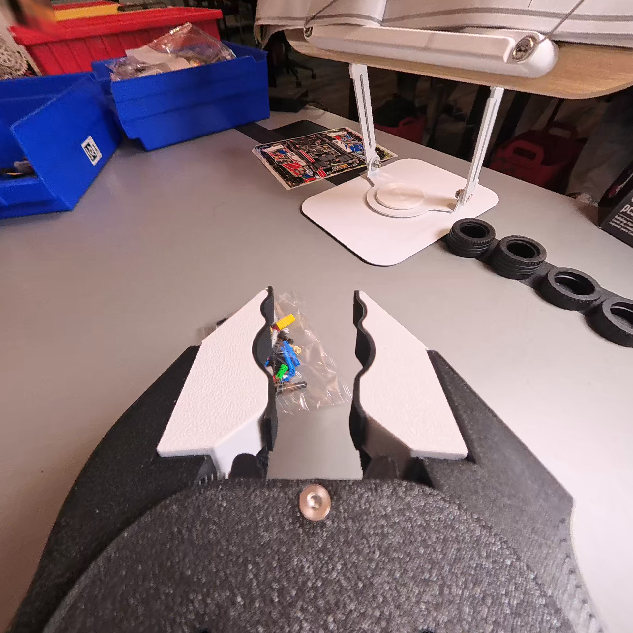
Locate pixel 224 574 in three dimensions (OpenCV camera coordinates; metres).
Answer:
(-0.014, 0.040, 0.041)

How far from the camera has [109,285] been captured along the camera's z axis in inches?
11.24

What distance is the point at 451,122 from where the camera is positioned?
216.2cm

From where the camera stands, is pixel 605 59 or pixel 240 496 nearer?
pixel 240 496

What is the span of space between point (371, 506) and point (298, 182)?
42.9 centimetres

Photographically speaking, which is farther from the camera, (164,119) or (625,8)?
(164,119)

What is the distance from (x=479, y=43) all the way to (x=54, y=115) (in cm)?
50.6

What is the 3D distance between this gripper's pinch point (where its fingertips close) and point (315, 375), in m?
0.085

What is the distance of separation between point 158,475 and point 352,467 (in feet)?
0.470

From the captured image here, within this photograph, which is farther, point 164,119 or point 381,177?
point 164,119

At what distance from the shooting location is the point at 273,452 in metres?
0.179

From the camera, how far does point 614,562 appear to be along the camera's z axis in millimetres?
140

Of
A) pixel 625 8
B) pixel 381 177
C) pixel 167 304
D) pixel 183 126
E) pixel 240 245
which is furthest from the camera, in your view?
pixel 183 126

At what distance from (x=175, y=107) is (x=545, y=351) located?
2.117 ft

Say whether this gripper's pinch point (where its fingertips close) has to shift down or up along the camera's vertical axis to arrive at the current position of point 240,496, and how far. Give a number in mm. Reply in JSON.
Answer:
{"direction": "down", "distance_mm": 48}

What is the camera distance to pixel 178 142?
515 millimetres

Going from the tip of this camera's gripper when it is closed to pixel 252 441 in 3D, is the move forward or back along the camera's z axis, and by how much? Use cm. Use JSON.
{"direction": "back", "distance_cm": 8.3}

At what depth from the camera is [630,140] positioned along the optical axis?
117.8cm

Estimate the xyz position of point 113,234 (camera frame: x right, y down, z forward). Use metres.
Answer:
(-0.261, -0.106, 0.342)

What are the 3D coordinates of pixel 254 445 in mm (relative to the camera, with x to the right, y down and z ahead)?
(-17, 34, 71)

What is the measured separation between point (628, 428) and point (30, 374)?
454 mm

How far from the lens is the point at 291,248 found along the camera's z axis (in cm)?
31.0

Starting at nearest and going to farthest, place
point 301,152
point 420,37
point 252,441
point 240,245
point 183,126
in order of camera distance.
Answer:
point 252,441, point 420,37, point 240,245, point 301,152, point 183,126

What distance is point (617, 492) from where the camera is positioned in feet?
0.518

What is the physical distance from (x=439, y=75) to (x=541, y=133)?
6.313ft

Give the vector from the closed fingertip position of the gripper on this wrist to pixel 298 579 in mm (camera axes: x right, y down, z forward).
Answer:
(-3, 55, -112)

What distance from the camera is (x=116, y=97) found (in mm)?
421
